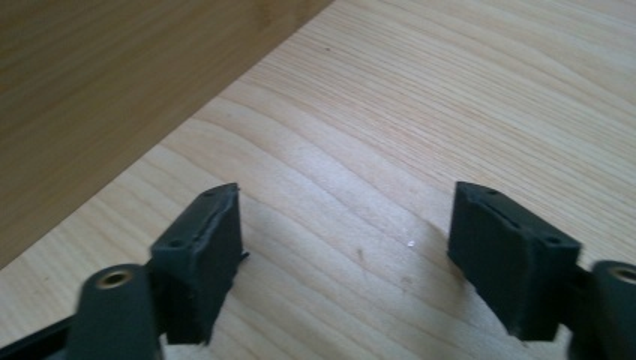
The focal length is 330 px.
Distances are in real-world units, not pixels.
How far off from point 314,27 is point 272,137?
0.231 ft

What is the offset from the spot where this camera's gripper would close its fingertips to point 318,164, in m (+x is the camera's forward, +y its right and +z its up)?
(0.008, -0.008, 0.014)

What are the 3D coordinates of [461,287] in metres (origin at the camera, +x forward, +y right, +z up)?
(0.099, 0.044, -0.032)

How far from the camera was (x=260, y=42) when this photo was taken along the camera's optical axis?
0.470ft

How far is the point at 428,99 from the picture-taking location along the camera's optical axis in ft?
0.450

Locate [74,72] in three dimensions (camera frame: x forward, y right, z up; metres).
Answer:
(0.089, -0.067, 0.030)

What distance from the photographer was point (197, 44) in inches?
4.60

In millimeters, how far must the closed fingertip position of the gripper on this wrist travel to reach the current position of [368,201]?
9

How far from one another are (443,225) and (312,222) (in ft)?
0.143

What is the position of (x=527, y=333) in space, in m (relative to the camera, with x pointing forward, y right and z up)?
(0.065, 0.043, -0.031)

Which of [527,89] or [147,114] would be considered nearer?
[147,114]

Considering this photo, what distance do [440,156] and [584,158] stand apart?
55 millimetres

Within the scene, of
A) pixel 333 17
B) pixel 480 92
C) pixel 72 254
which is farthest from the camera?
pixel 333 17

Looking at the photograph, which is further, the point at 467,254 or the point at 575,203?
the point at 575,203

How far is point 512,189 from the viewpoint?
0.115 meters

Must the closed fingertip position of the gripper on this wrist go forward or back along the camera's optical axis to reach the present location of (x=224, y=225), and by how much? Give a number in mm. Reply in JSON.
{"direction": "back", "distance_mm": 35}

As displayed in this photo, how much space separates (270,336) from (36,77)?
3.62 inches

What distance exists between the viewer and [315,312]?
0.095m

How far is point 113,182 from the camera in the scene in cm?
11.6

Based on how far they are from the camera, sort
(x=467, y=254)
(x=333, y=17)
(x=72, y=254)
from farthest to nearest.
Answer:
(x=333, y=17), (x=72, y=254), (x=467, y=254)

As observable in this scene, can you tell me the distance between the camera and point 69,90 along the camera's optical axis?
0.090 metres

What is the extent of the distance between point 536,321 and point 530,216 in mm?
21

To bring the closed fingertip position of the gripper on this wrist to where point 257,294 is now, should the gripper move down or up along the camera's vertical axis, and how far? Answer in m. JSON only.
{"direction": "down", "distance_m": 0.026}

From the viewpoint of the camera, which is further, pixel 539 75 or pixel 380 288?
pixel 539 75

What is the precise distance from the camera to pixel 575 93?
139 mm

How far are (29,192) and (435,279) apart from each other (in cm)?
12.4

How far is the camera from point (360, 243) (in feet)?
0.346
